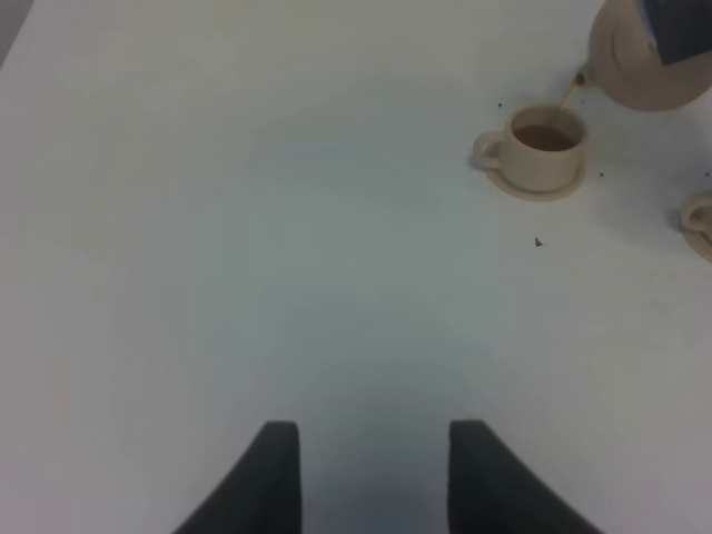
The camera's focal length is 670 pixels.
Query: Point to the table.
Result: (224, 224)
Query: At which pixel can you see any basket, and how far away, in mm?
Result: can't see any basket
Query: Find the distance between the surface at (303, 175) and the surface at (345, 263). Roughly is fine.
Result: 86 mm
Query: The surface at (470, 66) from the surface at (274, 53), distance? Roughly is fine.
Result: 167 mm
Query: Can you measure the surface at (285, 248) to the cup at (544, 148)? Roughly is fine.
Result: 201 mm
